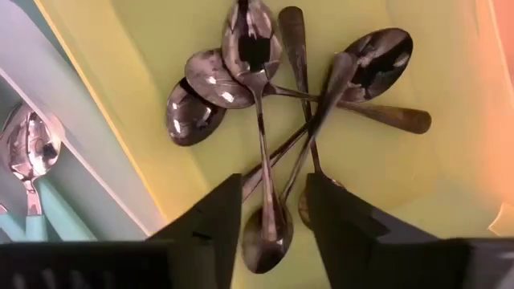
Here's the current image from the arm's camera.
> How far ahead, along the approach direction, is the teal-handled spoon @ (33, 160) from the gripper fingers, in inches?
2.7 inches
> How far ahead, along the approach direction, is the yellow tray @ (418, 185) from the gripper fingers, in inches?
3.1 inches
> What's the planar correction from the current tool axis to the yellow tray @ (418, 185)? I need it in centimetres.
Right by 11.2 centimetres, down by 4.2 centimetres
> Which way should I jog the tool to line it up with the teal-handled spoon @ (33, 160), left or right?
Left
